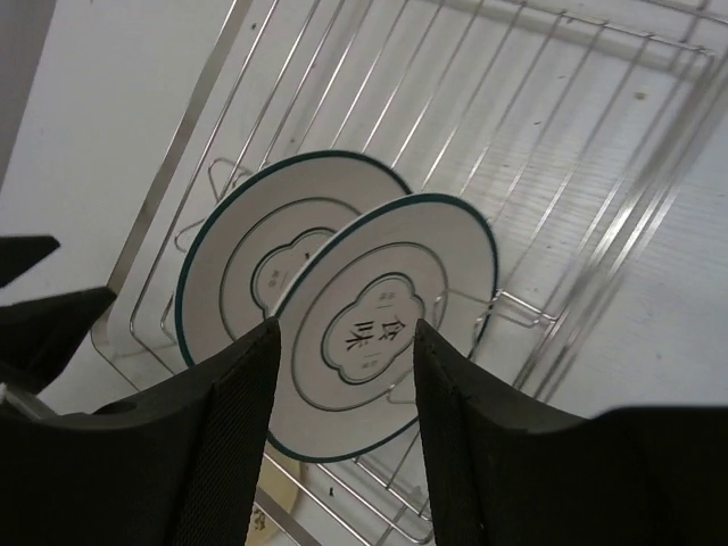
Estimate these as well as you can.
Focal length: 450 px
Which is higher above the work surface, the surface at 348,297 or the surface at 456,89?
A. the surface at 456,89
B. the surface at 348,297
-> B
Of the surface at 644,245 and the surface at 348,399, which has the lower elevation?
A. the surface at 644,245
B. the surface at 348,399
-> A
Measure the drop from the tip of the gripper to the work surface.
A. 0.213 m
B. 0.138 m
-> A
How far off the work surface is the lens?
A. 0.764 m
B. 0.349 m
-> B
